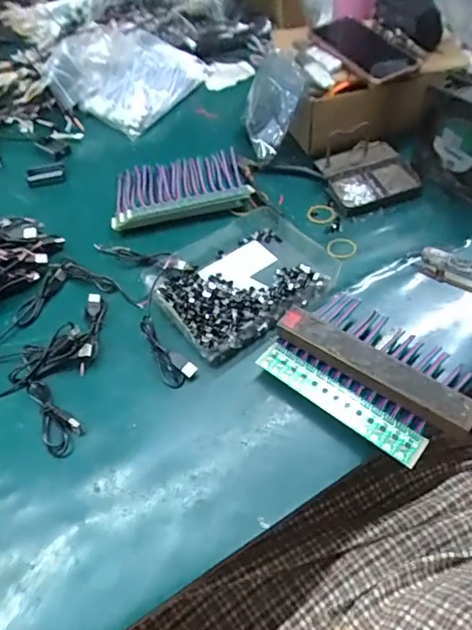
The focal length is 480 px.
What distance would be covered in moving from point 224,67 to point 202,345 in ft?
1.90

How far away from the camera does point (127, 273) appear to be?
0.58 m

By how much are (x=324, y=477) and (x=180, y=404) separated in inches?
5.94

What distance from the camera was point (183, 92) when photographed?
0.81 meters

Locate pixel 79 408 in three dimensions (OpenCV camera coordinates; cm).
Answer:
(-14.9, 8.9, 46.2)

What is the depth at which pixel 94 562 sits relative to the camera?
14.93 inches

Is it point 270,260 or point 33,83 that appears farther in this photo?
point 33,83

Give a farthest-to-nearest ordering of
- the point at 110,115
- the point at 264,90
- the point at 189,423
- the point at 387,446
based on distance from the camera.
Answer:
the point at 110,115 > the point at 264,90 > the point at 189,423 > the point at 387,446

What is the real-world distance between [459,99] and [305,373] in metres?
0.38

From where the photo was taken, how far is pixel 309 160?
2.212ft

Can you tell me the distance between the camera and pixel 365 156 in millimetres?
659

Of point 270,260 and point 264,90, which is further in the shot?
point 264,90

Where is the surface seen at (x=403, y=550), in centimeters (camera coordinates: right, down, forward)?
(15.5, 21.7, 44.6)

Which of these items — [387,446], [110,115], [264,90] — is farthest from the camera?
[110,115]

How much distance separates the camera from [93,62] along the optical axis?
30.60 inches

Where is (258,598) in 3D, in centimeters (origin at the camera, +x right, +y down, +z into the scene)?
(2.2, 26.7, 45.7)

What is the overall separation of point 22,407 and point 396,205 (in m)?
0.50

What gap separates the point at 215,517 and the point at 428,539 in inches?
8.13

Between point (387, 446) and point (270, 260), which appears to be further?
point (270, 260)

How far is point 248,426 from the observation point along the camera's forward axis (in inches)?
18.07

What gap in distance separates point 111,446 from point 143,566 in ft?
0.36

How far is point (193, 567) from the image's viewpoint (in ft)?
1.23

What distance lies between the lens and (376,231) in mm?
599
